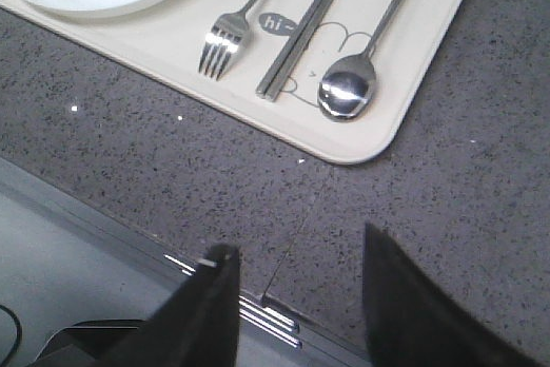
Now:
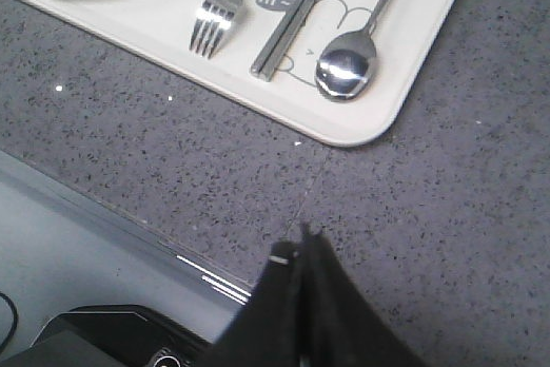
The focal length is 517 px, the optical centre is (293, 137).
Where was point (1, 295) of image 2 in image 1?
[5, 310]
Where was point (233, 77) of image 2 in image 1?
[239, 98]
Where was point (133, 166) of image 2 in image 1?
[144, 182]
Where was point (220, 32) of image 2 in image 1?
[228, 55]
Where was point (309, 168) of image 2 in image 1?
[312, 184]
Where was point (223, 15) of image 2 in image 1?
[231, 39]
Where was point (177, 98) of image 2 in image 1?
[186, 118]
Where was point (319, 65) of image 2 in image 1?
[322, 87]
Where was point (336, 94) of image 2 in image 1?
[338, 114]
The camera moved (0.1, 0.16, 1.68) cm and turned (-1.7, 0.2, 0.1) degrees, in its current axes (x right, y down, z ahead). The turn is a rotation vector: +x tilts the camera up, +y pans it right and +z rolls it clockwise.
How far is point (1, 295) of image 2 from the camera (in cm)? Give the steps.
Same point in image 1: (5, 310)
Lens distortion: small
With the camera's turn undone = (5, 310) rotated by (1.7, -0.2, -0.1) degrees = (6, 294)
Shift in x = 6 - 1 = 5 px, too small to triangulate
Depth ~ 112.0 cm
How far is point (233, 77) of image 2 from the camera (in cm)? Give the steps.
Same point in image 1: (239, 98)
Lens distortion: small
With the camera's turn undone = (239, 98) rotated by (1.7, -0.2, -0.1) degrees = (237, 83)
Shift in y = 83 - 77 = 6 px, too small to triangulate
Depth ~ 33.9 cm
